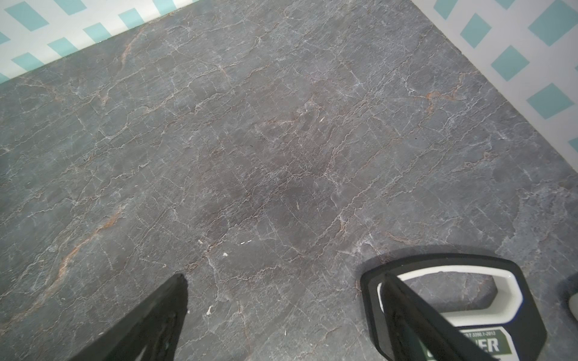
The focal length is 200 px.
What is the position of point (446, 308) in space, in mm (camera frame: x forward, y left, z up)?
(173, -140, -109)

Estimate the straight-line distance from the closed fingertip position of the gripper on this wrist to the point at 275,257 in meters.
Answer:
0.108

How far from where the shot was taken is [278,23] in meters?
0.295

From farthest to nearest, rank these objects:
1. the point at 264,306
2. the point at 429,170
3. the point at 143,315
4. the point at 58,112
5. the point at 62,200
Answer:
1. the point at 58,112
2. the point at 62,200
3. the point at 429,170
4. the point at 264,306
5. the point at 143,315

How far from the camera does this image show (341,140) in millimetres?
230

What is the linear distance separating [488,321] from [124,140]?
15.84 inches

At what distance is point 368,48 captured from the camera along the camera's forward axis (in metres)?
0.267

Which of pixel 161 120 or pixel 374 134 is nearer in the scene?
pixel 374 134

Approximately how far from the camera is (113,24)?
33.7cm

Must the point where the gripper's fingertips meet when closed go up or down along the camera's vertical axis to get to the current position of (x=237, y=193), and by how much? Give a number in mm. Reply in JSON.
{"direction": "up", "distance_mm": 30}

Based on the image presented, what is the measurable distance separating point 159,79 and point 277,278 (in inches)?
11.32

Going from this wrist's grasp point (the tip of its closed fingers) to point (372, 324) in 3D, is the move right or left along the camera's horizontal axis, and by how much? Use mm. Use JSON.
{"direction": "right", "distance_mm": 74}

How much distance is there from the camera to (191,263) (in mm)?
204

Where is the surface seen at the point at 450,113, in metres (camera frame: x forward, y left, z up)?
(0.228, -0.188, 0.063)

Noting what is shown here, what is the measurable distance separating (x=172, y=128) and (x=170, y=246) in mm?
134

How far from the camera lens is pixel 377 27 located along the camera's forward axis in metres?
0.277

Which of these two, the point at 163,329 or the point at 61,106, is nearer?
the point at 163,329

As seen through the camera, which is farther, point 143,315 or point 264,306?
point 264,306

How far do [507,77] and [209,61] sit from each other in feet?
1.296

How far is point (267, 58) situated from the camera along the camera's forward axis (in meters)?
0.277

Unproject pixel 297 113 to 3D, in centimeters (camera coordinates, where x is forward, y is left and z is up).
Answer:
(24.6, -1.6, 6.8)

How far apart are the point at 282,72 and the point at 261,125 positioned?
0.078 metres

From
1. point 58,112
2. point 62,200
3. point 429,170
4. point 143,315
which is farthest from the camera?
point 58,112

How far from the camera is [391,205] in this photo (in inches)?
8.02

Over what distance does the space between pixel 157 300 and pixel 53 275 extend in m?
0.244

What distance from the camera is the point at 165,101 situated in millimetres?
270

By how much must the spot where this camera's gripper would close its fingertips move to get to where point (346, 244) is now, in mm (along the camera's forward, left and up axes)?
(102, -61, -15)
